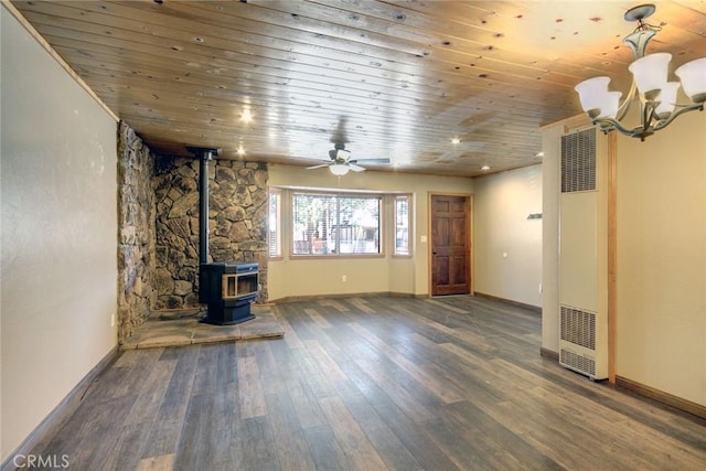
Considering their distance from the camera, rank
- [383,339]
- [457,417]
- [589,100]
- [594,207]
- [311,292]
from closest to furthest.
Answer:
1. [589,100]
2. [457,417]
3. [594,207]
4. [383,339]
5. [311,292]

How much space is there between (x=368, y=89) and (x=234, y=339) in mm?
3145

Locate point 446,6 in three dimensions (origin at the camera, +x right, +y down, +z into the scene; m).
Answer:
(0.47, -1.16, 1.80)

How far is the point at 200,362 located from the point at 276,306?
259cm

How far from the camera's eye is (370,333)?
4559 mm

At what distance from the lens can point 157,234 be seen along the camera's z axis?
5.48 meters

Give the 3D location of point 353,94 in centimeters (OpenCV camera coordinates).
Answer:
(0, -116, 294)

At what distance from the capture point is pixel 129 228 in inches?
159

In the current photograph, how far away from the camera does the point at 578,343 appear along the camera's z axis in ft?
10.8

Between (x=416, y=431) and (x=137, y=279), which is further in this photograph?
(x=137, y=279)

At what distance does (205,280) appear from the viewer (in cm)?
480

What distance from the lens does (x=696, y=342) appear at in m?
2.58

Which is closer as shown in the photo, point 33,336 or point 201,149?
point 33,336

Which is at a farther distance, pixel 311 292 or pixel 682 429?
pixel 311 292

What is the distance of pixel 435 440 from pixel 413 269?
4866 mm

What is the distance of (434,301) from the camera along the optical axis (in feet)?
21.8

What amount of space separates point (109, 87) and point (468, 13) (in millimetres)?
2742

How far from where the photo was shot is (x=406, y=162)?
5.85 meters

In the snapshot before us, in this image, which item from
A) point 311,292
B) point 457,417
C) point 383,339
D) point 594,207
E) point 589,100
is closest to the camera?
point 589,100

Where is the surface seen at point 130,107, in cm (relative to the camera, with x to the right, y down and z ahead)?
(-207, -119, 332)

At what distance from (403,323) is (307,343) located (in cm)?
154

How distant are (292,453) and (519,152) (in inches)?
186

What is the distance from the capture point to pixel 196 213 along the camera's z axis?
5.61m
